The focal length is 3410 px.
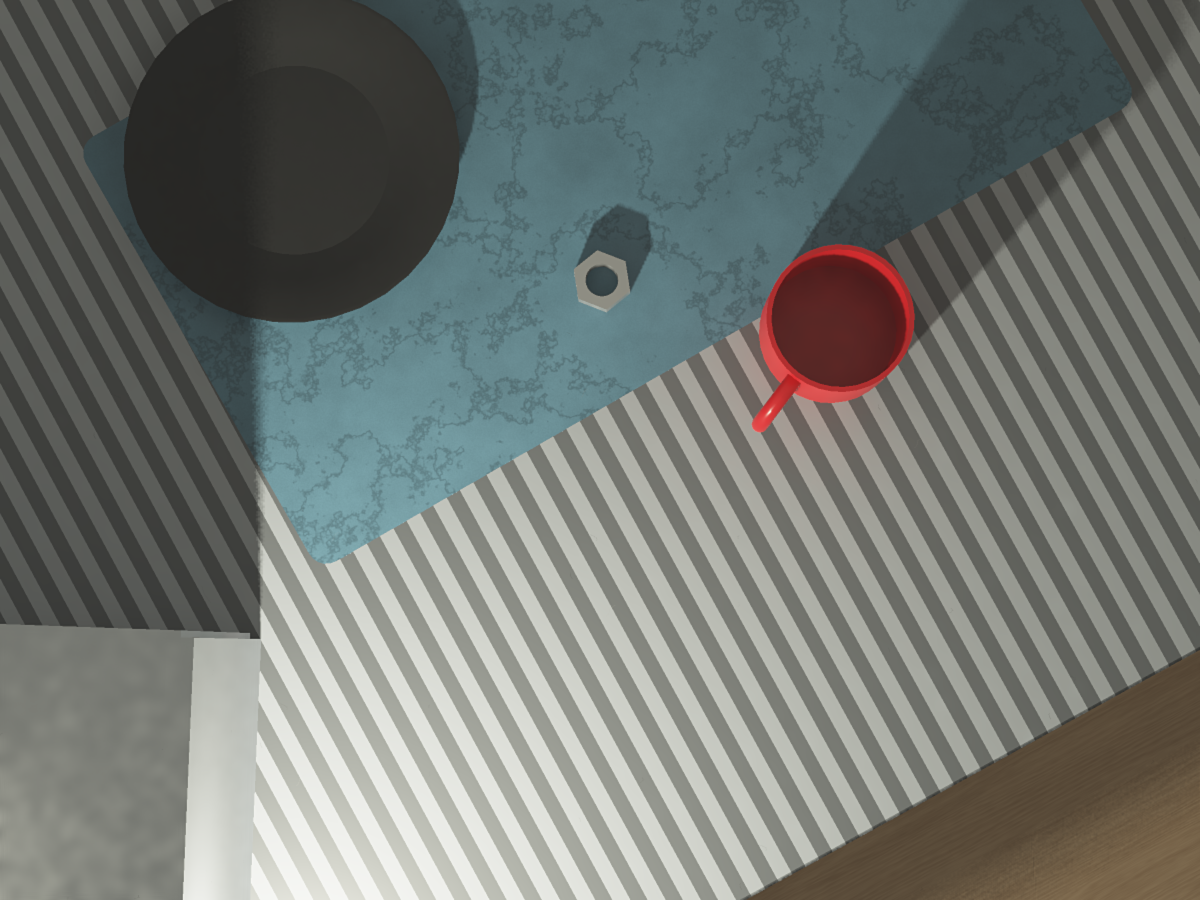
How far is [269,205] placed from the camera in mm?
2111

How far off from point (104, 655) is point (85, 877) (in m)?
0.11

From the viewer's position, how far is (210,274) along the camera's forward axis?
2.10m

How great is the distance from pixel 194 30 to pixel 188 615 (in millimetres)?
360

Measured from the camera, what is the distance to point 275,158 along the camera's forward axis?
211.3cm

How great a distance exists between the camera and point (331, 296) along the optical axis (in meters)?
2.09

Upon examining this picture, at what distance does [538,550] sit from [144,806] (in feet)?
1.40

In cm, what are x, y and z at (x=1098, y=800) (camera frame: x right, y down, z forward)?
(44.3, 31.1, 303.3)

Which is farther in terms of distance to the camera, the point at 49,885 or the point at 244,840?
the point at 244,840

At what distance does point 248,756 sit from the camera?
2.05 meters

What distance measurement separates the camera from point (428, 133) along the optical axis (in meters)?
2.10

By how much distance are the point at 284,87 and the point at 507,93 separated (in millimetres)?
138

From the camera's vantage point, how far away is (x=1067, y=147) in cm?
211.9

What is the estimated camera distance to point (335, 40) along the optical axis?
2109mm

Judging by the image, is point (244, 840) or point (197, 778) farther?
point (244, 840)

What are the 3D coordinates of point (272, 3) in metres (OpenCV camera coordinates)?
(-0.202, -0.275, 2.101)
